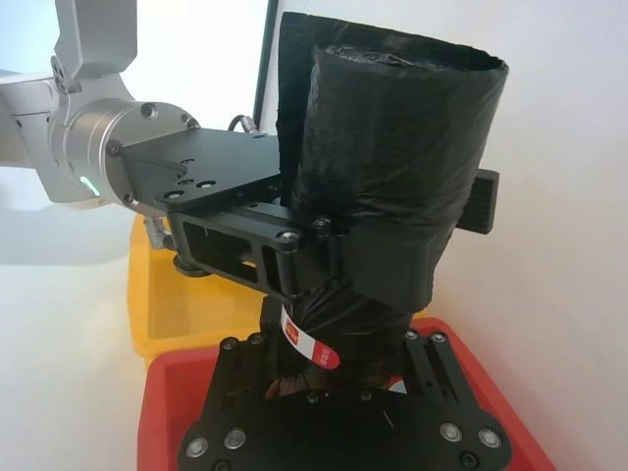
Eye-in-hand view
Query: what depth is the point at <548, 278> at
Answer in centimeters.
Result: 28.0 centimeters from the camera.
Query: Where along the depth axis is the garbage bag at <392, 167>, counting from the camera (centimeters)?
Result: Looks like 8.4 centimeters.
Query: Which object, the point at <288, 455> or the point at <607, 120>, has more distance to the camera?
Result: That would be the point at <607, 120>.
Query: Compute the depth of the point at <440, 436> in camera coordinates. Answer in centimeters.
Result: It's about 10.0 centimeters away.
